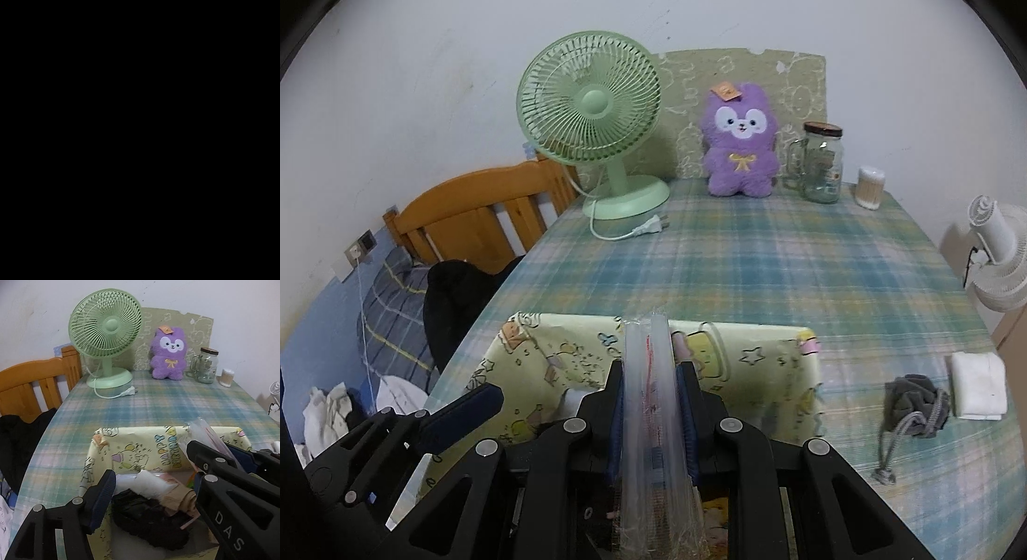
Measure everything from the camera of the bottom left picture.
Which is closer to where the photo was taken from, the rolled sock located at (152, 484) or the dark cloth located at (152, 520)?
the dark cloth

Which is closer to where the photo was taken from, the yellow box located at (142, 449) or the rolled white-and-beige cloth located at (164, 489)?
the rolled white-and-beige cloth

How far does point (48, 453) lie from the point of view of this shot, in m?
0.260 meters

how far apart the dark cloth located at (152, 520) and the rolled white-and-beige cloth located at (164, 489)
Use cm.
4.0 centimeters

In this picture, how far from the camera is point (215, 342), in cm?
53.6 centimeters

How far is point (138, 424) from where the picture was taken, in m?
0.333 meters

